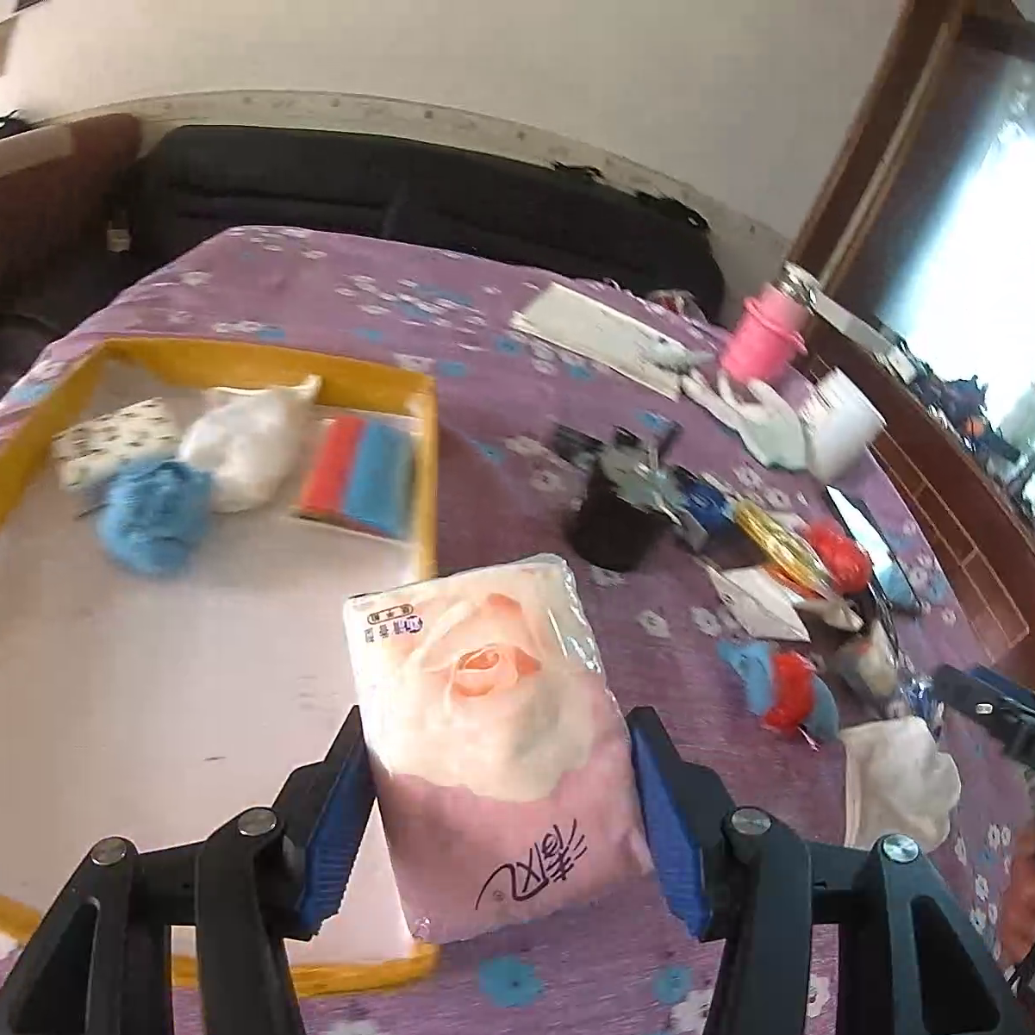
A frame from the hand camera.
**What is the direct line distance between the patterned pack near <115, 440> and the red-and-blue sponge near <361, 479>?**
14.2 centimeters

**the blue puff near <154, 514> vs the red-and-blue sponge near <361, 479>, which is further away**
the red-and-blue sponge

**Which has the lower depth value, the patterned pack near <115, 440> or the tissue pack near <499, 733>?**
the tissue pack

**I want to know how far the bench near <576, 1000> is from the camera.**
15.1 centimeters

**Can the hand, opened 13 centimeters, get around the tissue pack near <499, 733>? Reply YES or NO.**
YES

